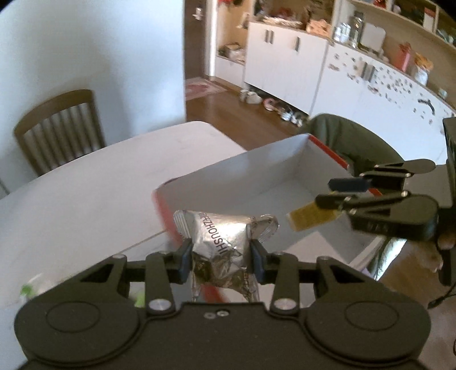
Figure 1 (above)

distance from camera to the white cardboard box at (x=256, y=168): 0.30 meters
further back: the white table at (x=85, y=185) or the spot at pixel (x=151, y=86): The spot at pixel (x=151, y=86)
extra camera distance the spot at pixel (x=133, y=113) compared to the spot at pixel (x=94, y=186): 0.65 meters
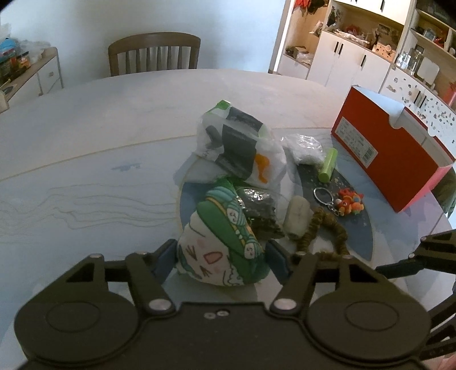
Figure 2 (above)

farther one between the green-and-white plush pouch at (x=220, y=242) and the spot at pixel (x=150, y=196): The spot at pixel (x=150, y=196)
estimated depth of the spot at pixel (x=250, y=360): 0.04 meters
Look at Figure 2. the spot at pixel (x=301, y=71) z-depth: 2.07 meters
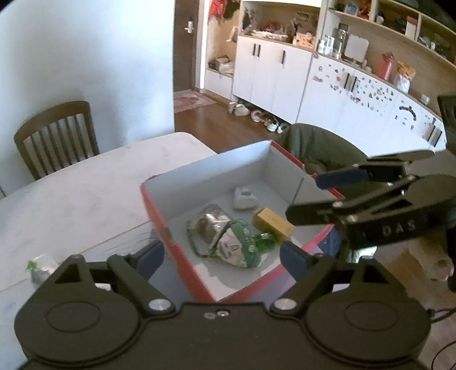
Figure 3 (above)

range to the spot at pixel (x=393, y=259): 1.02 meters
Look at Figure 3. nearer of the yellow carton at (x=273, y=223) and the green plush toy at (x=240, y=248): The green plush toy
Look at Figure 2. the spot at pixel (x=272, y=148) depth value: 0.19 meters
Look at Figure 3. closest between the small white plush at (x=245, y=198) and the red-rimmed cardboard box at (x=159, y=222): The red-rimmed cardboard box
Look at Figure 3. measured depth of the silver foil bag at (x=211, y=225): 0.31 meters
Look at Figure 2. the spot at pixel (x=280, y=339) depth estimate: 0.05 meters
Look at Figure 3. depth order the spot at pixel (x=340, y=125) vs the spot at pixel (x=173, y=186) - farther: The spot at pixel (x=340, y=125)
